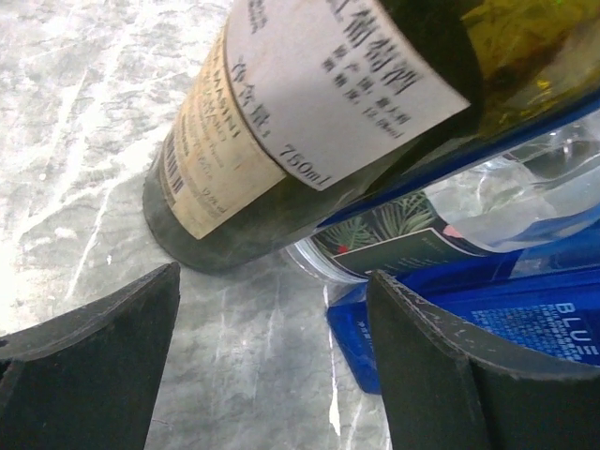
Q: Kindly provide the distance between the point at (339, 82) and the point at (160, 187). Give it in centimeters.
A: 11.4
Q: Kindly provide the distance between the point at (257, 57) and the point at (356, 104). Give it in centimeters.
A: 2.7
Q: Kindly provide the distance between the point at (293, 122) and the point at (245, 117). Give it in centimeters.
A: 1.7
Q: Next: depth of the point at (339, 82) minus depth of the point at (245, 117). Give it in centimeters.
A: -2.4
